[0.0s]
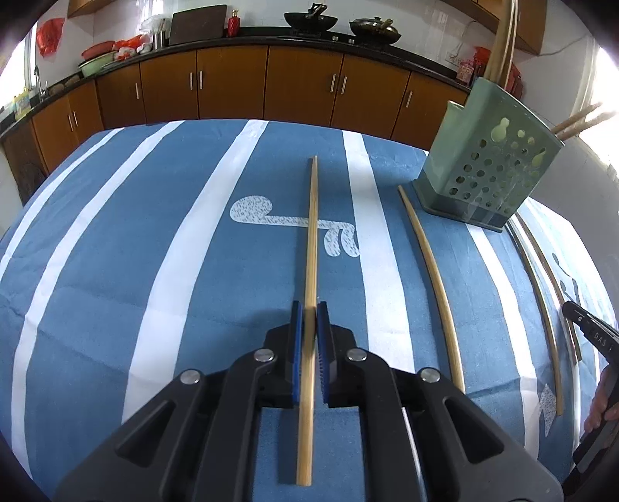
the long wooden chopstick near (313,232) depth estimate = 17 cm
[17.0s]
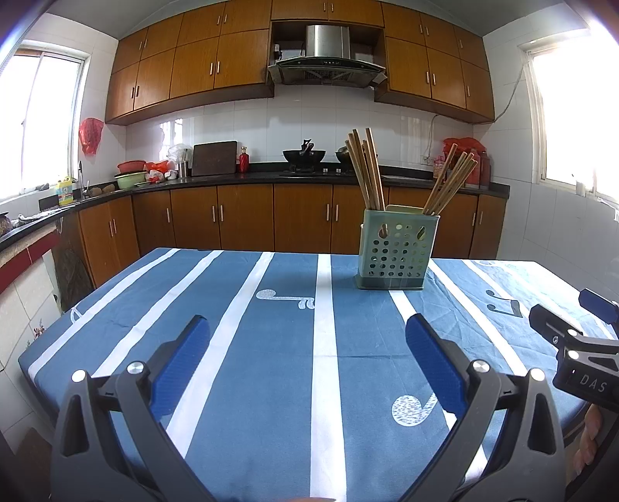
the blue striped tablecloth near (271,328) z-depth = 31 cm
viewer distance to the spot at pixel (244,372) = 23 cm
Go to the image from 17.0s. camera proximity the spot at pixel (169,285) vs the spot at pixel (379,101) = the spot at pixel (169,285)
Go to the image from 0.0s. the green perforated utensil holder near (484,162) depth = 16 cm
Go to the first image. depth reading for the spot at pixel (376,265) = 16 cm
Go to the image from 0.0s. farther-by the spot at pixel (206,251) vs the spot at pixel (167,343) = 4 cm
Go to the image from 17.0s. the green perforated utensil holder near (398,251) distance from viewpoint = 39 cm
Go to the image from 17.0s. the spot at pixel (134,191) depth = 144 cm
